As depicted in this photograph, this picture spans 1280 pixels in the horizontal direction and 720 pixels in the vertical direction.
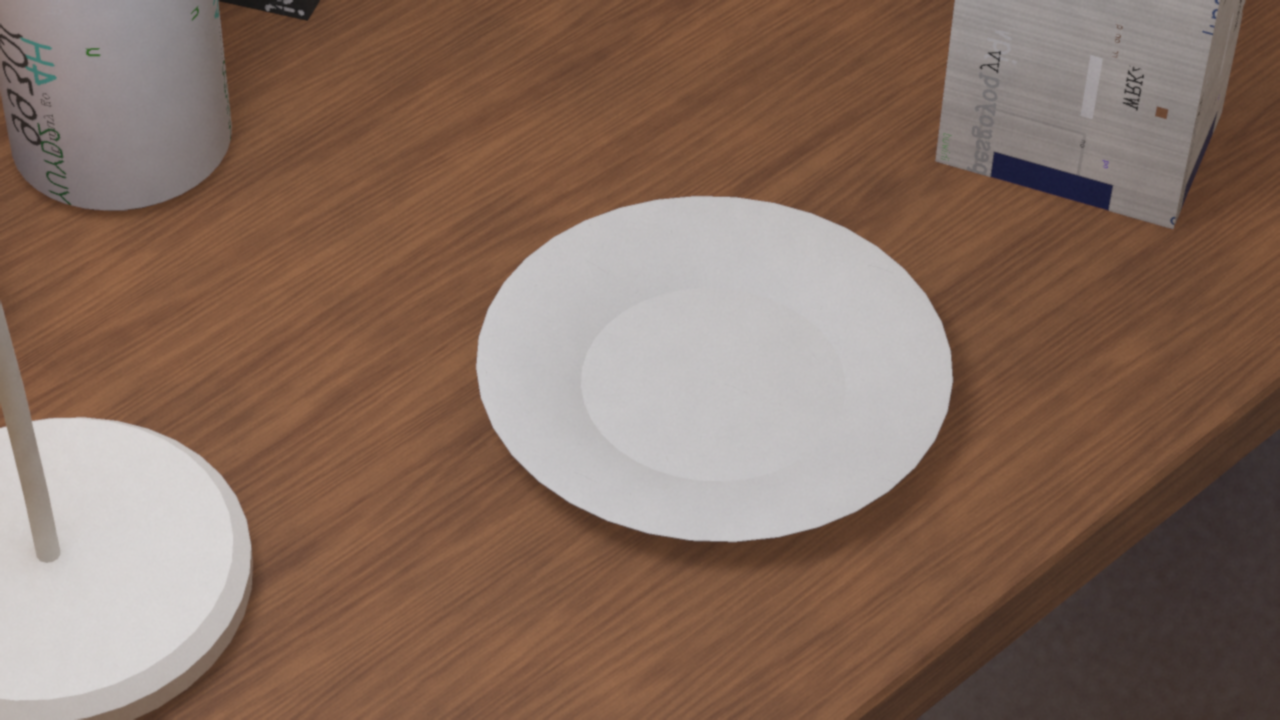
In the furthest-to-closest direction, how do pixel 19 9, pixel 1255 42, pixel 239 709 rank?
pixel 1255 42 → pixel 19 9 → pixel 239 709

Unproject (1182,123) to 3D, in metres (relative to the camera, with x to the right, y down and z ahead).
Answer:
(0.183, -0.080, 1.005)

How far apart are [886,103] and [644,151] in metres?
0.092

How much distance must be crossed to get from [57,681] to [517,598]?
0.467 feet

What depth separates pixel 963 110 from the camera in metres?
1.039

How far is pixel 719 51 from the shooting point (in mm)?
1101

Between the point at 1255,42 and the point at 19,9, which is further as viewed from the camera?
the point at 1255,42

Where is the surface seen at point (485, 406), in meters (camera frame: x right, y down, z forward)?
(-0.049, 0.015, 0.956)

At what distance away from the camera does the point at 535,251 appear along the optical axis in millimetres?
1006

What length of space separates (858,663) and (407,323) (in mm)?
202

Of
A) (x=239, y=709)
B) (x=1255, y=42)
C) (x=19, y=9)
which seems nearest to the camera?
(x=239, y=709)

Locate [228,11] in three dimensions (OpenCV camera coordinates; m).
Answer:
(-0.153, -0.130, 1.112)

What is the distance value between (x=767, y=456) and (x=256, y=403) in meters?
0.168

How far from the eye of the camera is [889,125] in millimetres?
1075

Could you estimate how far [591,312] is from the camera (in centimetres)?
99.7

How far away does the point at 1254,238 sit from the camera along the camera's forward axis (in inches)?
40.85

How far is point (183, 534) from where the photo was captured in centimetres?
91.3

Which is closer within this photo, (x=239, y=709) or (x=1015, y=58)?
(x=239, y=709)

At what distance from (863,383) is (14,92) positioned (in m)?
0.301

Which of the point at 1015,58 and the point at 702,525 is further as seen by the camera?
the point at 1015,58

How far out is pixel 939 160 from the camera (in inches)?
41.72

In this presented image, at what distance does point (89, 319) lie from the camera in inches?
39.38

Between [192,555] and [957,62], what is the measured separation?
31.6cm
